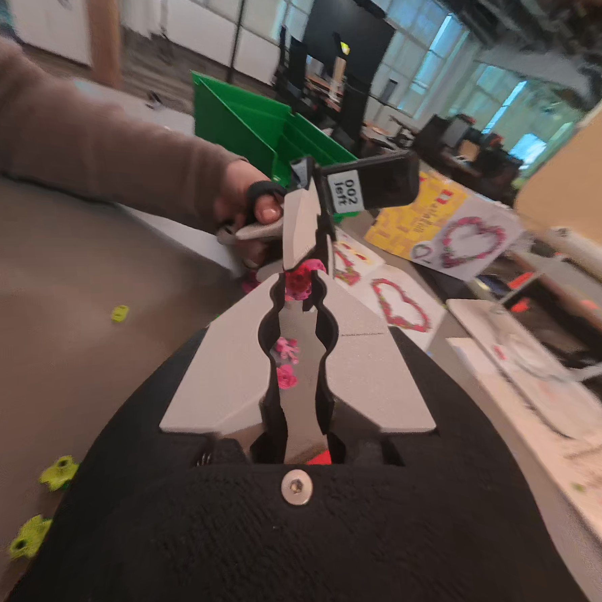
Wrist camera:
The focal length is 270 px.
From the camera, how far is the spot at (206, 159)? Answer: 25.5 centimetres
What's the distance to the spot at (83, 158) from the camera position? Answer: 25.1 centimetres
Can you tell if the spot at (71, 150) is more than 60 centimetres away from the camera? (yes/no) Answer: no
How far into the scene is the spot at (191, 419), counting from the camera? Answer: 6.6 centimetres
